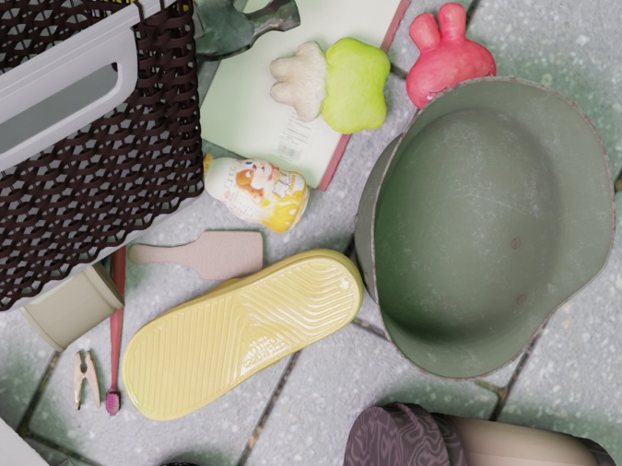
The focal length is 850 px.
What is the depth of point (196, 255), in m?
0.846
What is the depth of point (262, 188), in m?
0.791
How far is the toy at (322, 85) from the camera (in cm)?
81.7
